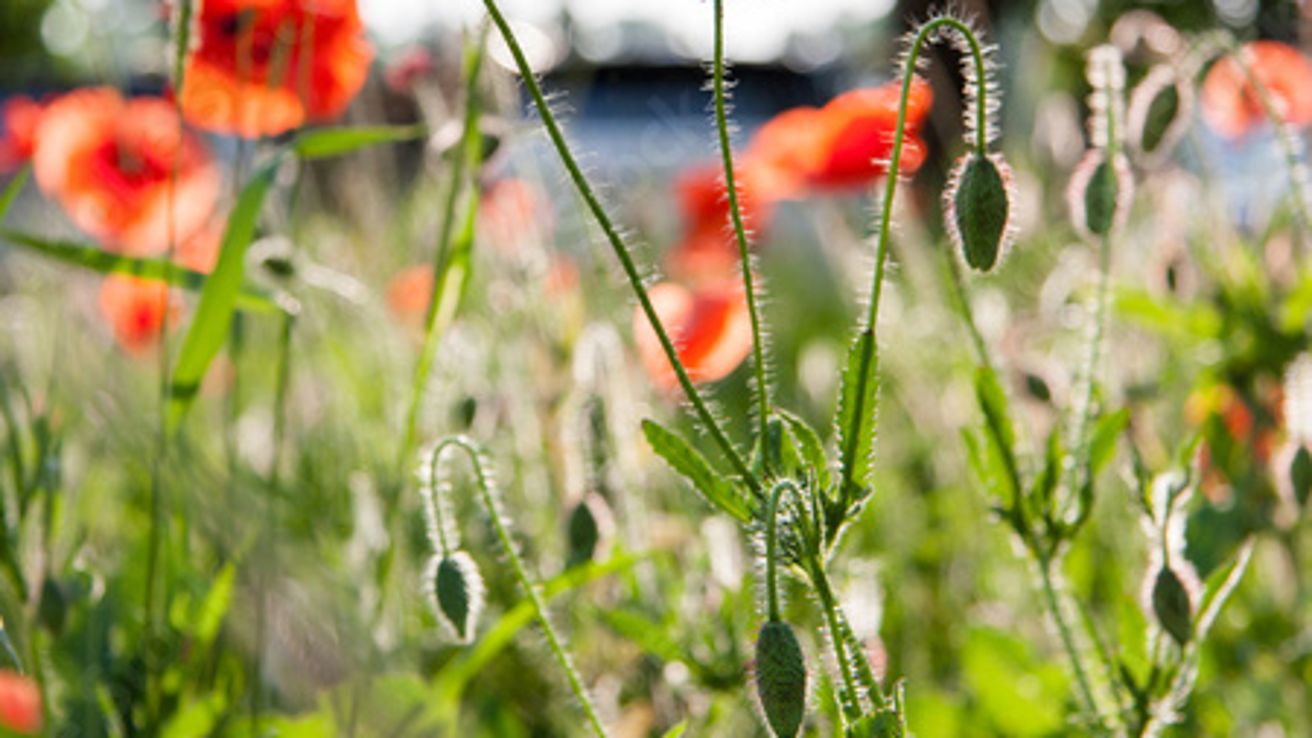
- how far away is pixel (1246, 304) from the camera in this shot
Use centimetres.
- 71.6 cm
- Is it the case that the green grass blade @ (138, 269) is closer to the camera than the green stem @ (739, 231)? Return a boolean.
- false
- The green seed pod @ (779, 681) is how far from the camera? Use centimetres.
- 42.4 cm
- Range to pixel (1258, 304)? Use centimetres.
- 71.7 cm
